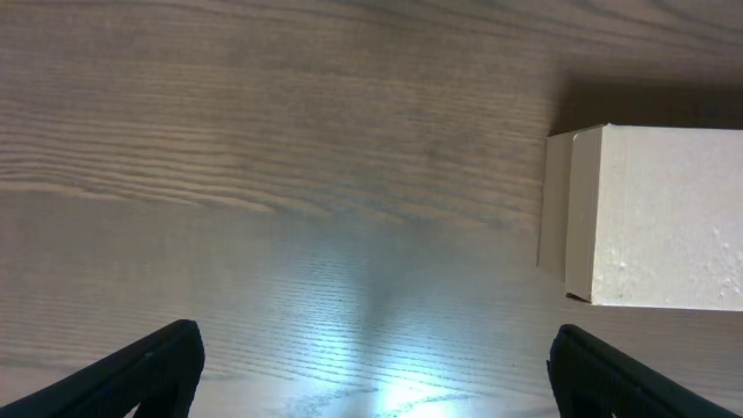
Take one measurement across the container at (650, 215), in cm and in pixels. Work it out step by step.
True size ≈ 13.3 cm
Opposite edges: (639, 305), (647, 127)
Size in the image = √((647 − 639)² + (305 − 127)²) = 178 px
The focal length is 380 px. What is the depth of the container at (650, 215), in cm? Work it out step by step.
Distance = focal length × true size ÷ size in the image = 380 × 13.3 ÷ 178 = 28.4 cm
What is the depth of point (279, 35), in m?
0.38
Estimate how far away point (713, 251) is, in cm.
28.1
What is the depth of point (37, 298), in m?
0.40
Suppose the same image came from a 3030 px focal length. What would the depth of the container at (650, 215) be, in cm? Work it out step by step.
Distance = focal length × true size ÷ size in the image = 3030 × 13.3 ÷ 178 = 226.4 cm
